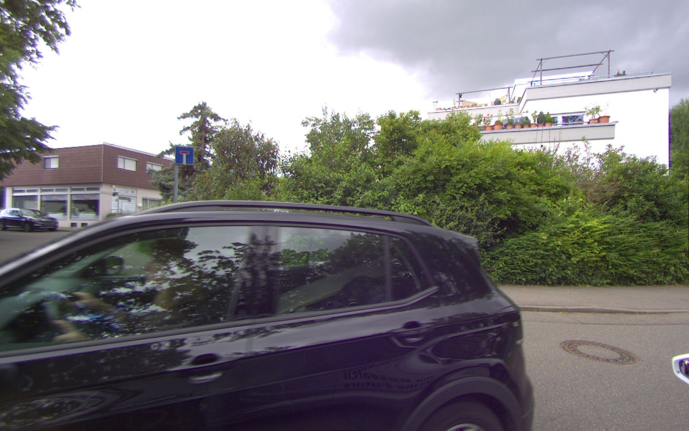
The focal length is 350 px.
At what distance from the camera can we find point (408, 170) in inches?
339

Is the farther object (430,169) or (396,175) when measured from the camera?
(396,175)

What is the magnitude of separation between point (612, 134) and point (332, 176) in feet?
42.8

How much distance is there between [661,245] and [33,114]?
3501 cm

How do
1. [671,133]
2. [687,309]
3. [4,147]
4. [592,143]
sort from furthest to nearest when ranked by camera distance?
[671,133], [4,147], [592,143], [687,309]

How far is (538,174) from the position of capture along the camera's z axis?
9.48 meters

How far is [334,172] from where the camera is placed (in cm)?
898

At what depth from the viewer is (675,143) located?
2605 cm

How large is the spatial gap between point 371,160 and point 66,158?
3394 centimetres

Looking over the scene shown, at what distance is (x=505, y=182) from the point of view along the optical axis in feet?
29.6

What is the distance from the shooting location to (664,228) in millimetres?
9243

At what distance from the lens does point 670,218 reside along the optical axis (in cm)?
922

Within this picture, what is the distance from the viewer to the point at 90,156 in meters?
30.6

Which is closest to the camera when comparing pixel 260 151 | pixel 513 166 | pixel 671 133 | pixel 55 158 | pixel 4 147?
pixel 513 166

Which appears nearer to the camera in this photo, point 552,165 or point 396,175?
point 396,175

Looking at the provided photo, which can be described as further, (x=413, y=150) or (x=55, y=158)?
(x=55, y=158)

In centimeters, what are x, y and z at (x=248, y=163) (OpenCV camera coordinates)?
(-328, -172, 1171)

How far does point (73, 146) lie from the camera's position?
3106 centimetres

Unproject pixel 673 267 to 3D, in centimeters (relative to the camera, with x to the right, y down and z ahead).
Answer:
(863, 125, 936)

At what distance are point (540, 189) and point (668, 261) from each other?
3.74 meters

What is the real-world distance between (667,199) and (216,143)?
13.1 m

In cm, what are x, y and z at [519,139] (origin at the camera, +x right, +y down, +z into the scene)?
(771, -335, 1579)

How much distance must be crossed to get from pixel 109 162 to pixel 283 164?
28.9 meters
